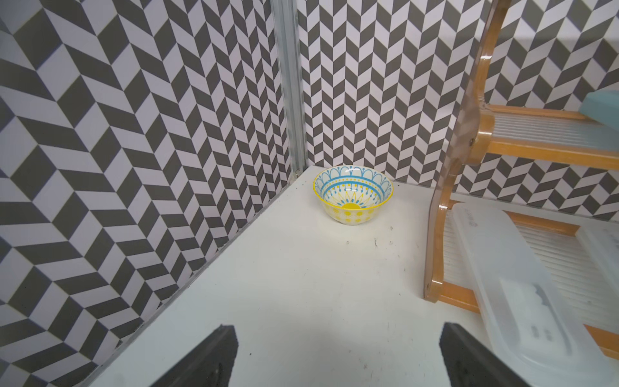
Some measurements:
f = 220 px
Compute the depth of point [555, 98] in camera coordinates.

Around 32.7 centimeters

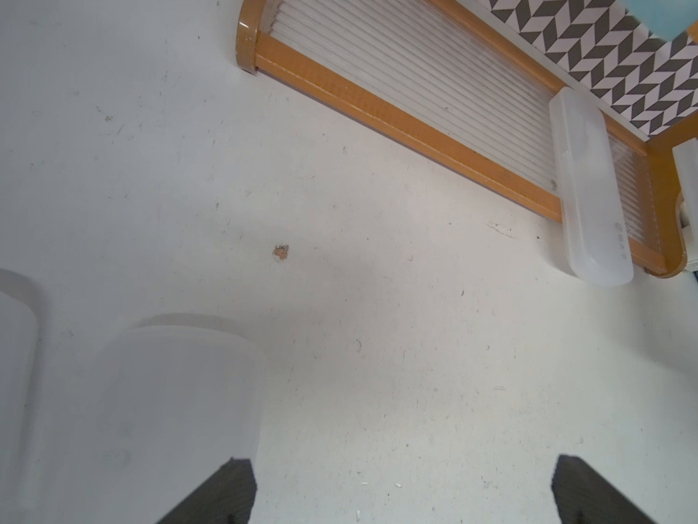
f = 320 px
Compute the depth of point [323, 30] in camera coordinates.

Around 27.7 centimeters

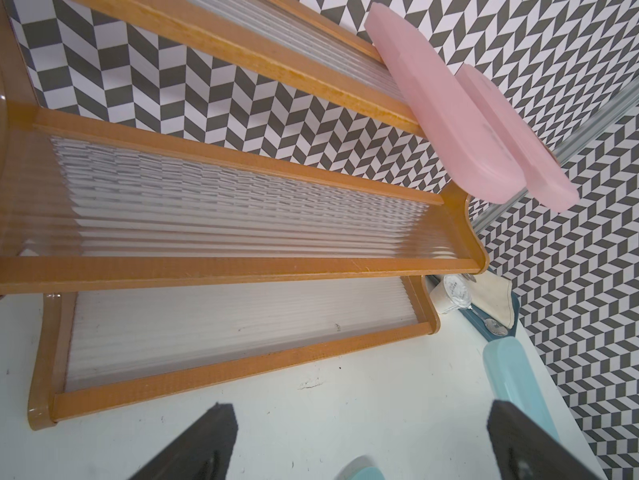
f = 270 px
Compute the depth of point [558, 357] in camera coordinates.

Around 62.4 centimeters

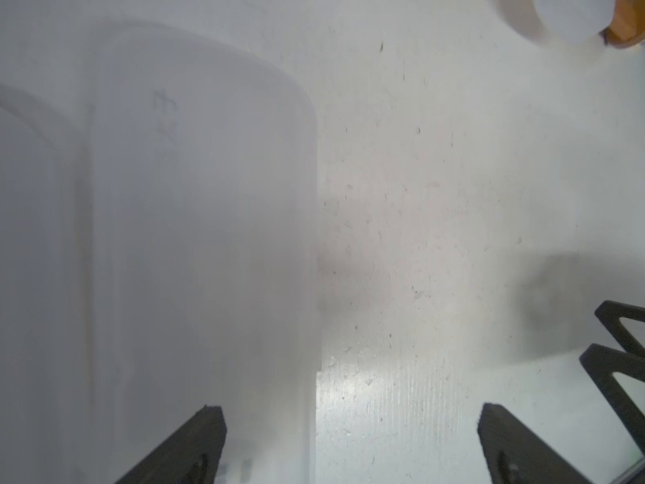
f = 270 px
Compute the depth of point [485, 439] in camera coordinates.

Around 8.5 centimeters

